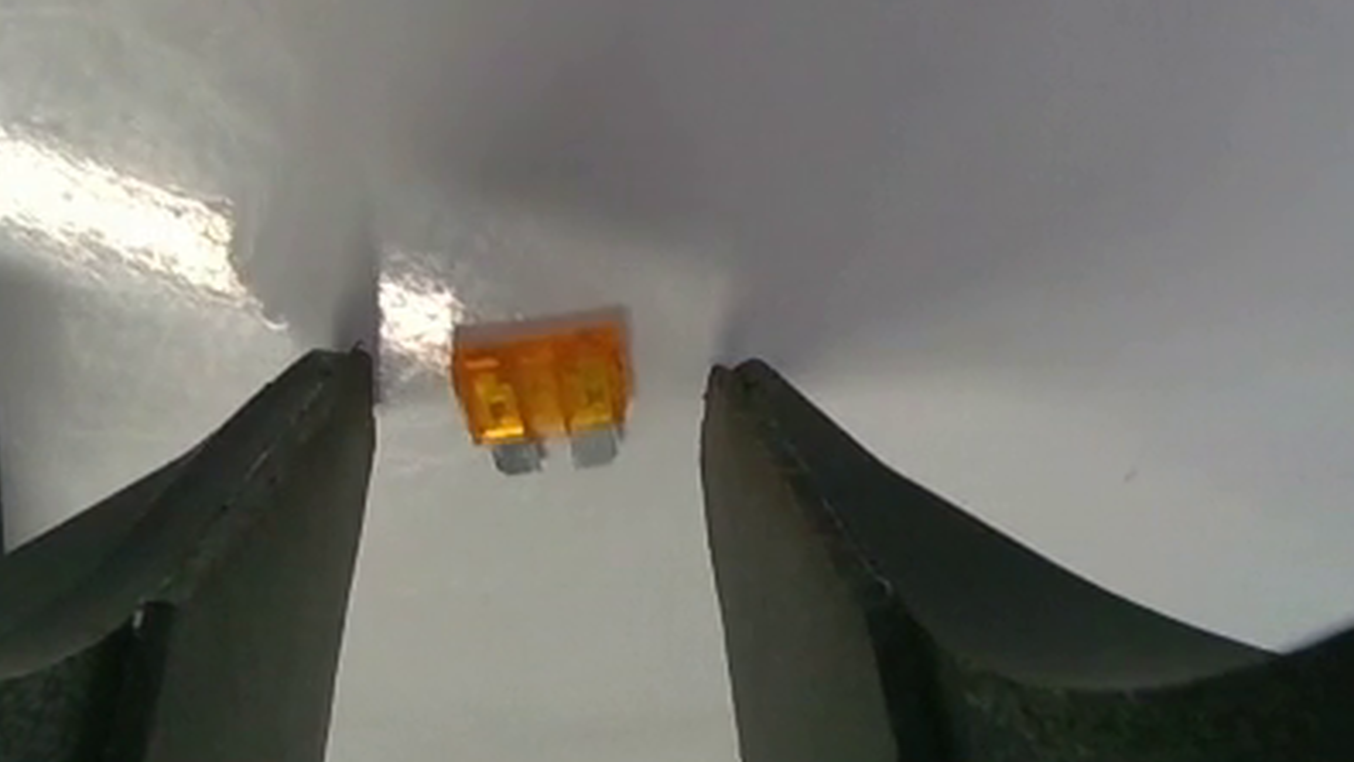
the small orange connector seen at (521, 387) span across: 2 centimetres.
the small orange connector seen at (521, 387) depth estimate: 15 centimetres.
